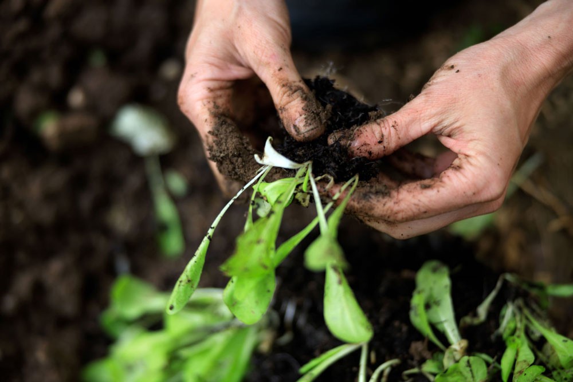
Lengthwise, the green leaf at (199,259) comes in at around 9.5 cm.
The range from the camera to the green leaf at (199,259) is 31.8 cm.
